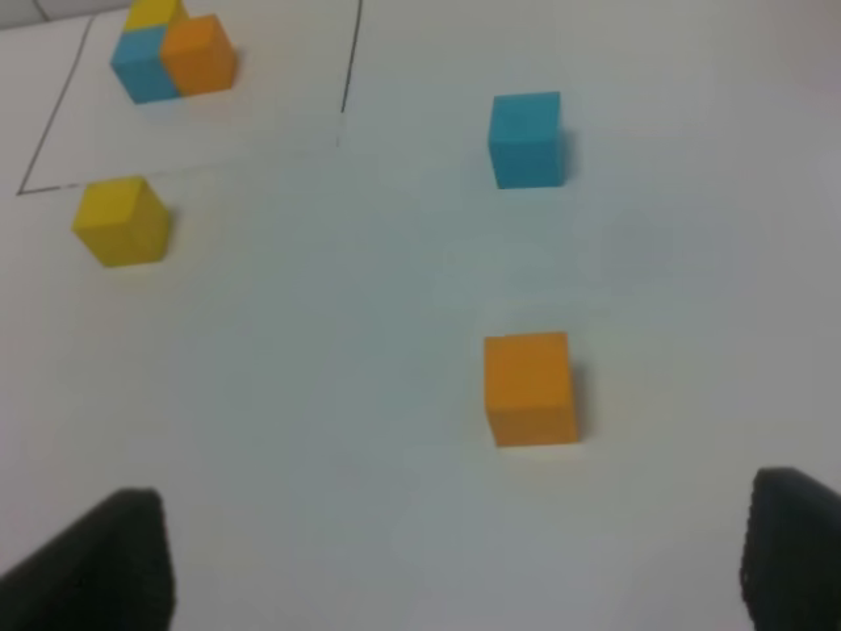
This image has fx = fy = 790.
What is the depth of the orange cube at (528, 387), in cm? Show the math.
Actual span ≈ 5.2 cm
Edges: (525, 335), (533, 444)
Span in pixels = √((533 - 525)² + (444 - 335)²) = 109 px
Distance from the camera = focal length · actual span / span in pixels = 790 · 5.2 / 109 = 37.7 cm
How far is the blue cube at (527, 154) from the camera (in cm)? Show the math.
Actual span ≈ 5.4 cm
Edges: (524, 95), (529, 187)
Span in pixels = √((529 - 524)² + (187 - 95)²) = 92 px
Distance from the camera = focal length · actual span / span in pixels = 790 · 5.4 / 92 = 46.4 cm
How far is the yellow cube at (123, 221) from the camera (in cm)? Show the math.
Actual span ≈ 6.0 cm
Edges: (72, 228), (169, 216)
Span in pixels = √((169 - 72)² + (228 - 216)²) = 98 px
Distance from the camera = focal length · actual span / span in pixels = 790 · 6.0 / 98 = 48.4 cm
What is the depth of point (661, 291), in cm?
41.9
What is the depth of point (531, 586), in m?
0.341
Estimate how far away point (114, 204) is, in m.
0.494
